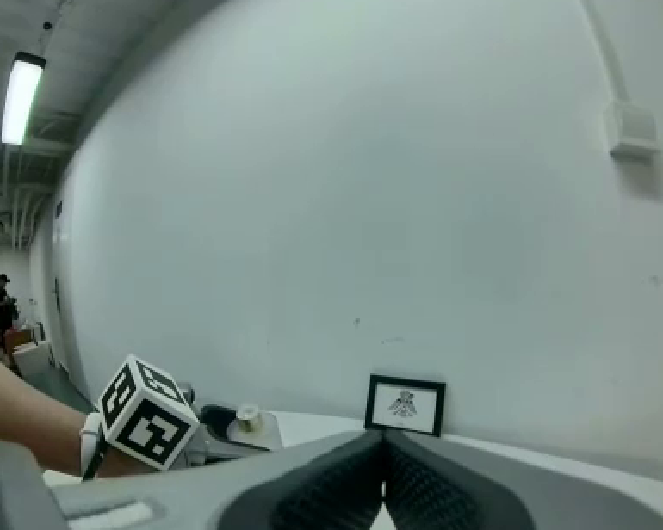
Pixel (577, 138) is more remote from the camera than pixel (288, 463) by 249 millimetres.
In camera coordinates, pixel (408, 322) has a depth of 460 millimetres.
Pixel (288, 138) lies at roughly 611 millimetres from the camera.
